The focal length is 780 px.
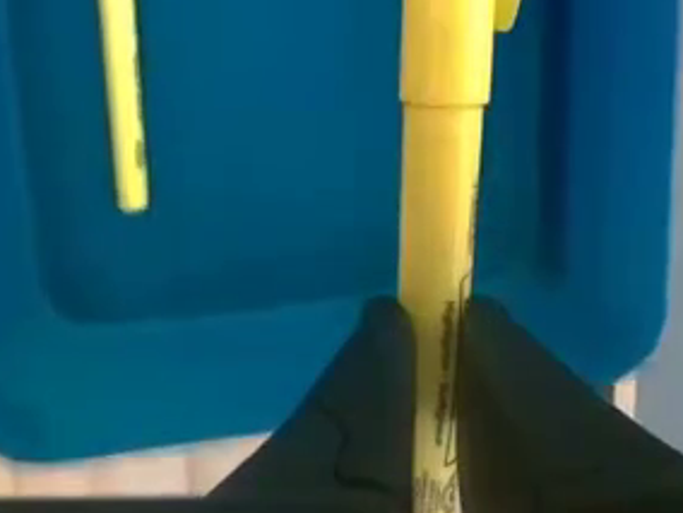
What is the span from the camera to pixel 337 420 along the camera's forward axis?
2.81 inches

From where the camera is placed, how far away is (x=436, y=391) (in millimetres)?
94

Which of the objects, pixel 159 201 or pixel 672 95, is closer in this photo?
pixel 672 95

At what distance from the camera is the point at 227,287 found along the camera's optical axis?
0.264 meters

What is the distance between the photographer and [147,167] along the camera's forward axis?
247 mm

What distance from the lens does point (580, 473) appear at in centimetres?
6.3

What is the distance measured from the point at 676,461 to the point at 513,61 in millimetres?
215

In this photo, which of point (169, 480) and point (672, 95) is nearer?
point (672, 95)

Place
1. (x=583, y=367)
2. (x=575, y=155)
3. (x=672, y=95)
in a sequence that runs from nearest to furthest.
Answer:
(x=672, y=95) → (x=583, y=367) → (x=575, y=155)

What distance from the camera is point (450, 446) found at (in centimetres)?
9.5

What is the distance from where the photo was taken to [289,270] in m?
0.267

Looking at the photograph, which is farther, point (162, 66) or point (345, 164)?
point (345, 164)

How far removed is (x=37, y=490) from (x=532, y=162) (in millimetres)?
203

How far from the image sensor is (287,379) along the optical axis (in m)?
0.234

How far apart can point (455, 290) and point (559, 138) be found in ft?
0.592

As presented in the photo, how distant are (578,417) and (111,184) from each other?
0.659 ft

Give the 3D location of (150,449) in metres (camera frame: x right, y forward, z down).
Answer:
(-0.048, 0.202, 0.048)

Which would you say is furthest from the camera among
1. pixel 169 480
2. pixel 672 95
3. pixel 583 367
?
pixel 169 480

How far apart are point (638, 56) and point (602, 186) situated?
4.3 cm

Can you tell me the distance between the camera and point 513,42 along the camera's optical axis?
259 millimetres

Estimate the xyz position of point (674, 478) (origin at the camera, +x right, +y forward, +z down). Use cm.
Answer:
(2.6, 6.1, 1.7)

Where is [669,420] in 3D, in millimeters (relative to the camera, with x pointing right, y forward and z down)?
(595, 1428, 294)

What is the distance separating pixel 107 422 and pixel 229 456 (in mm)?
79
